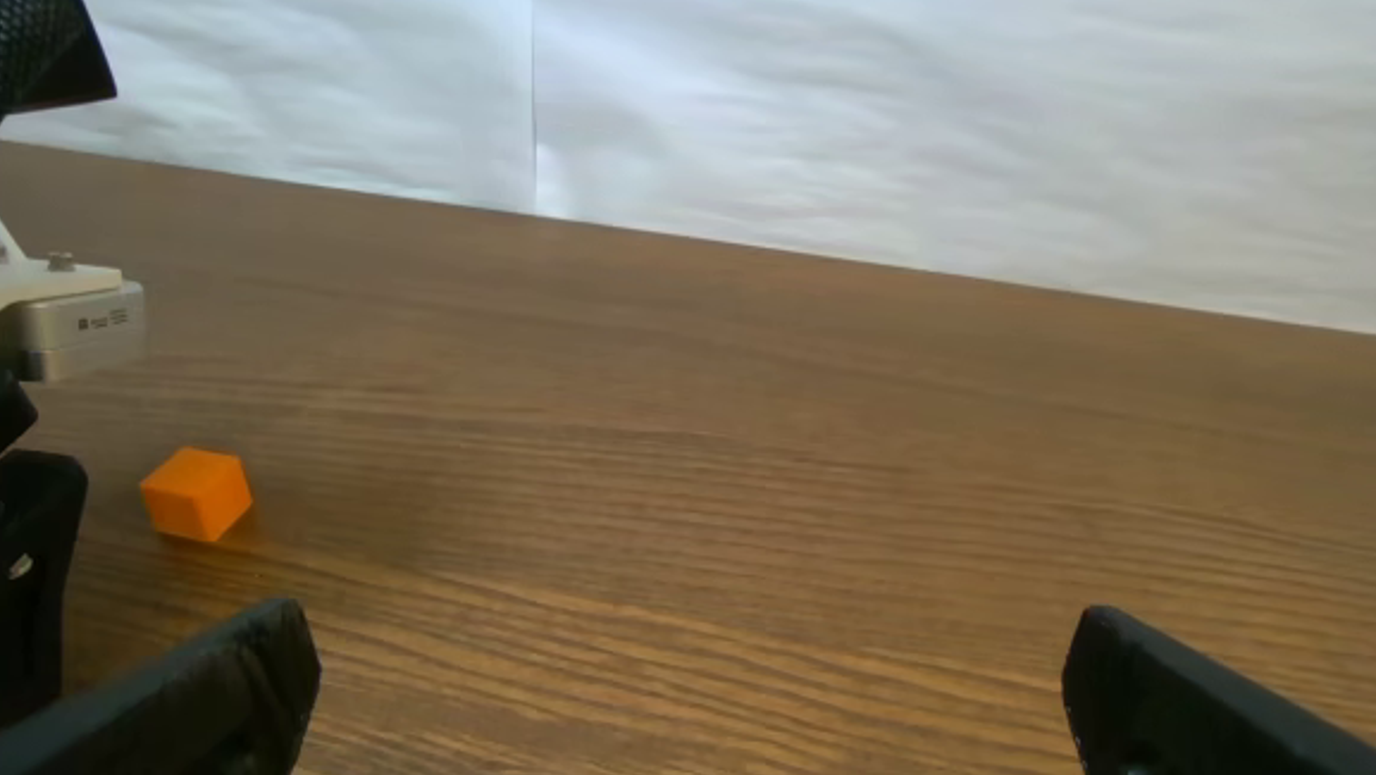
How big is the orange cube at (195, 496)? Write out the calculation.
Actual size ≈ 3.8 cm
Edges: (187, 540), (204, 451)
Size in the image = sqrt((204 - 187)^2 + (540 - 451)^2) = 91 px
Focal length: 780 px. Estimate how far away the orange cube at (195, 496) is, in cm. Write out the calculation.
Distance = focal length * actual size / size in the image = 780 * 3.8 / 91 = 32.6 cm
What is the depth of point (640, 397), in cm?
44.2
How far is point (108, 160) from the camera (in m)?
0.675
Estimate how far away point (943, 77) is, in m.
0.545
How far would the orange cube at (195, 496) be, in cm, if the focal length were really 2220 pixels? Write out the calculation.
Distance = focal length * actual size / size in the image = 2220 * 3.8 / 91 = 92.7 cm
